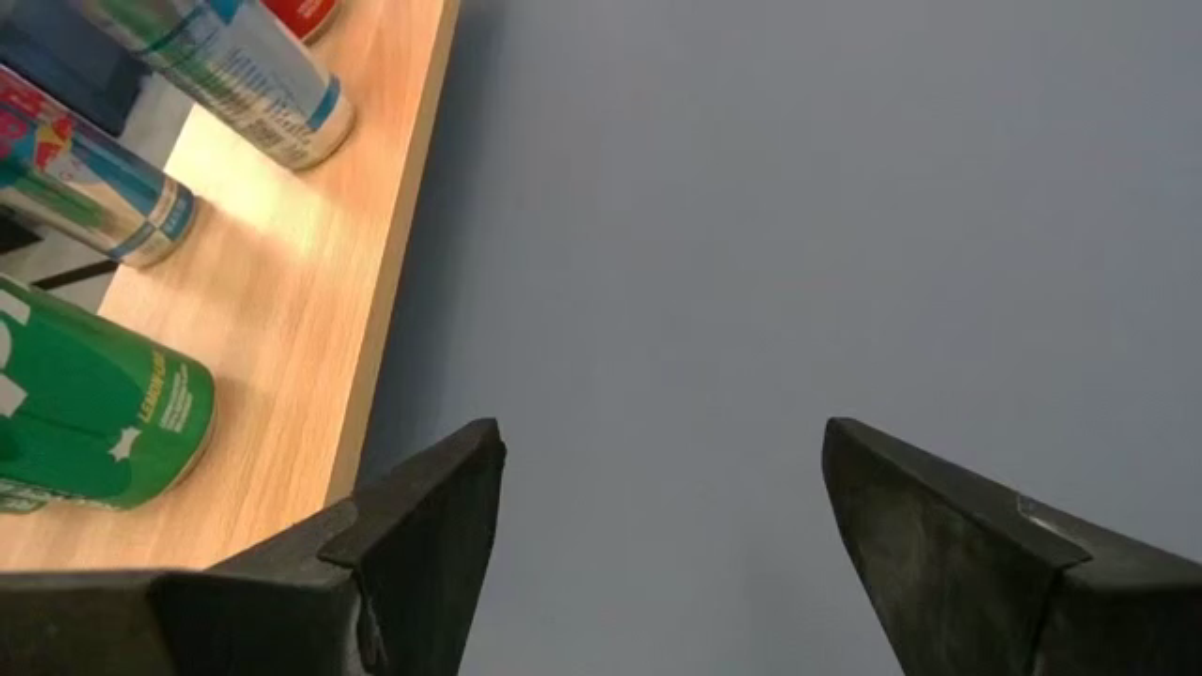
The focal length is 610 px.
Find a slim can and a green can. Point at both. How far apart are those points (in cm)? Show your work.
Slim can: at (77, 181), depth: about 27.6 cm
Green can: at (106, 397), depth: about 20.9 cm
Offset in the image plane: about 11.6 cm
Depth offset = 27.6 - 20.9 = 6.7 cm
Straight-line distance = sqrt(offset in the image plane^2 + depth offset^2) = sqrt(11.6^2 + 6.7^2) = 13.4 cm
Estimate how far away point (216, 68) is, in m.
0.262
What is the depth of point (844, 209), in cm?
23.5
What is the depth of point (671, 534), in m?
0.201
